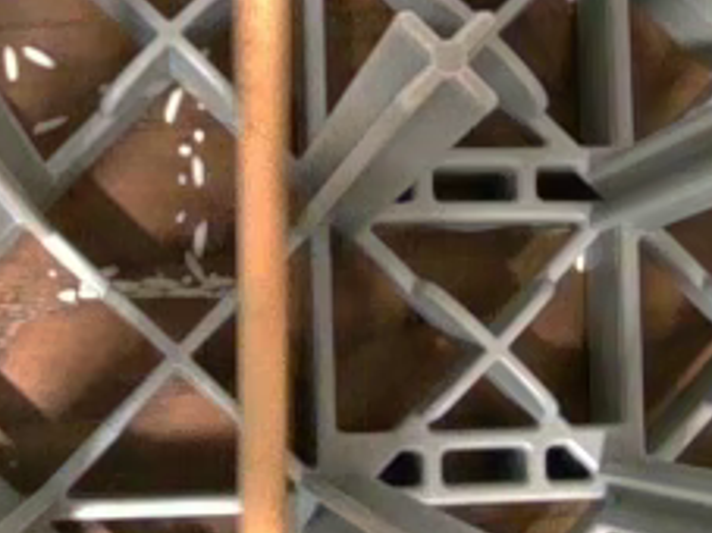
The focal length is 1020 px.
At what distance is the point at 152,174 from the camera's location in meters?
0.19

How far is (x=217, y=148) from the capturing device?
0.625ft

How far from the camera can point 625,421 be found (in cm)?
18.3

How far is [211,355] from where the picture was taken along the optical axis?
172mm

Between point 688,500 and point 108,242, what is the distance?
0.11 metres

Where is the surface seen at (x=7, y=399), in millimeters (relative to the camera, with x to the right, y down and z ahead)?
(-64, 24, 180)

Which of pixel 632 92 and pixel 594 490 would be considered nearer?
pixel 594 490

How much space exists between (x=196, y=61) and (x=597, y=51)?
0.245 feet

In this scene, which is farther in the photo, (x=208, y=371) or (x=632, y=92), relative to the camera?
(x=632, y=92)

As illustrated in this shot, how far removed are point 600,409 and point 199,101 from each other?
0.299ft

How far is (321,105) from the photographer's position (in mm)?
182

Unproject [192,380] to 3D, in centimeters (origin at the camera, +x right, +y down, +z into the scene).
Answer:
(-2.7, 1.9, 16.5)

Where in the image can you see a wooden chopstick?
[265,293]

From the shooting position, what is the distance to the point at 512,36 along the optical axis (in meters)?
0.20

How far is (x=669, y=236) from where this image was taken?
19.2 centimetres

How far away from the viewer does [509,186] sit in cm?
18.9

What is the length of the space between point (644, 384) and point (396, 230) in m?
0.06
